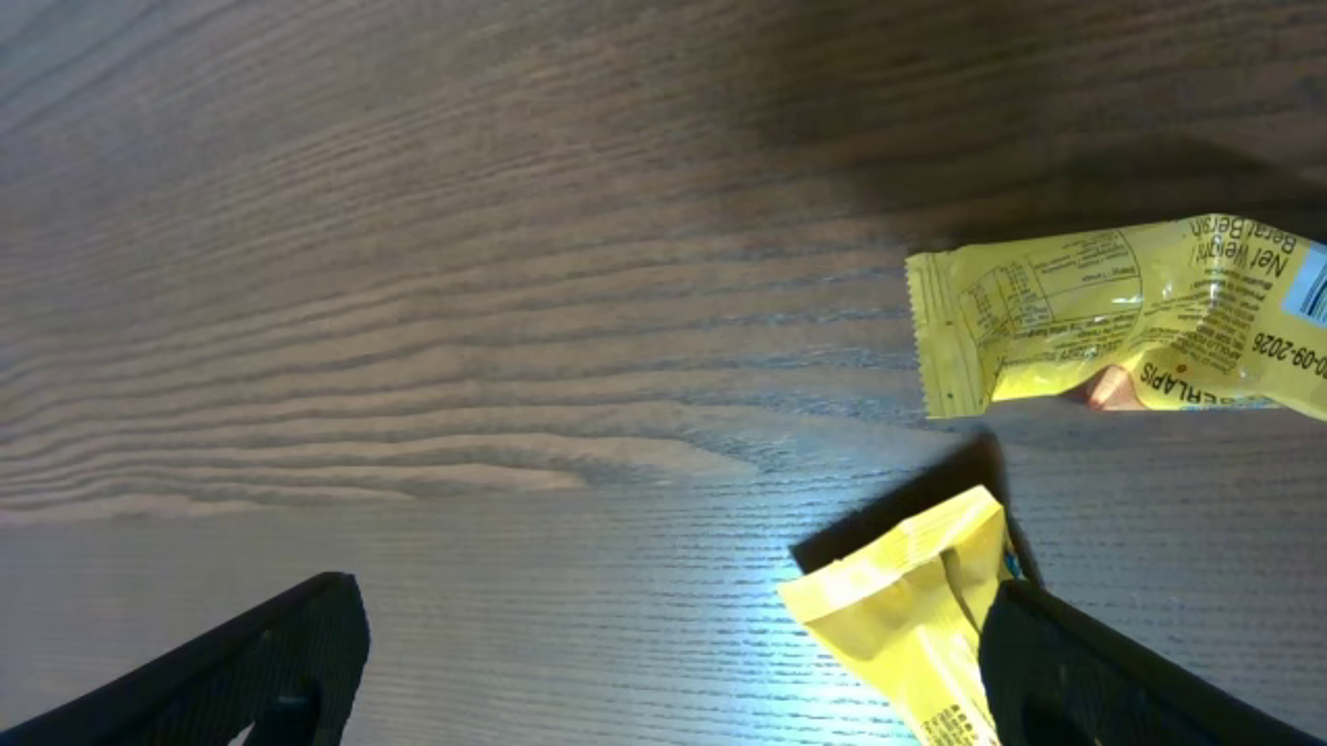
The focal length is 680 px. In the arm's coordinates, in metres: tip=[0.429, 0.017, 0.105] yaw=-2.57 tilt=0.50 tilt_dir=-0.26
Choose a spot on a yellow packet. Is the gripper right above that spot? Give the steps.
Yellow packet: at (1176, 307)
Going straight down, the gripper lands at: (795, 453)
Error right in the picture ≈ 0.084 m
Error up in the picture ≈ 0.044 m
Picture right, in the arm's axes = (cos(yaw), sin(yaw)) = (cos(-2.57), sin(-2.57)) = (-0.841, -0.541)
Picture up, in the arm's axes = (-sin(yaw), cos(yaw)) = (0.541, -0.841)
Move = error right × picture right + error up × picture up = 0.084 × (-0.841, -0.541) + 0.044 × (0.541, -0.841) = (-0.047, -0.082) m
New position = tip + move = (0.429, 0.017) + (-0.047, -0.082) = (0.382, -0.065) m
Distance to move = √((-0.047)² + (-0.082)²) = 0.095 m
Lined up (within 0.02 m)? 0.095 ≥ 0.02, so no
